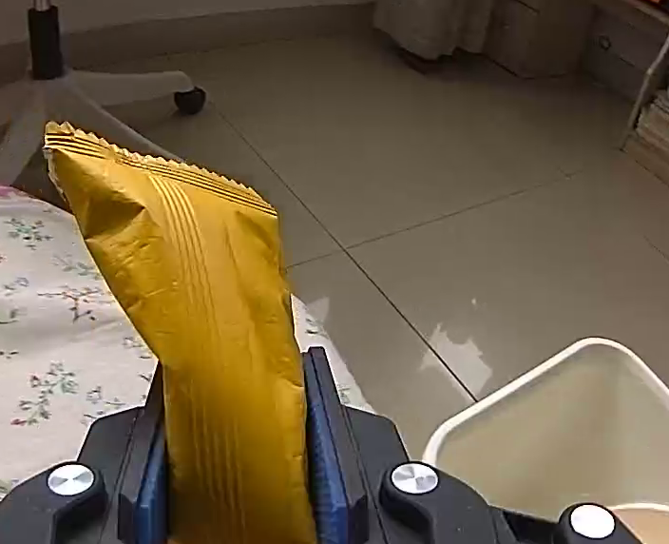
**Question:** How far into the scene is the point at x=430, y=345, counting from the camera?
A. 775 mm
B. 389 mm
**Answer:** A.

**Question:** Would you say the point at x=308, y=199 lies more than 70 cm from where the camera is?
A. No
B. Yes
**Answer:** B.

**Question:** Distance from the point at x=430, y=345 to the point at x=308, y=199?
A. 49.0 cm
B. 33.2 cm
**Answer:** B.

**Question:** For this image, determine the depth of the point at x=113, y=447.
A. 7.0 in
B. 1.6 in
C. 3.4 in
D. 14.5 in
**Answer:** C.

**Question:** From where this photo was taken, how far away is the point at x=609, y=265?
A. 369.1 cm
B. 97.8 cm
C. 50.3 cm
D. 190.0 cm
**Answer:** B.

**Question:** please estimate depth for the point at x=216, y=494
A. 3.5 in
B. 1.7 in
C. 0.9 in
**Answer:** A.

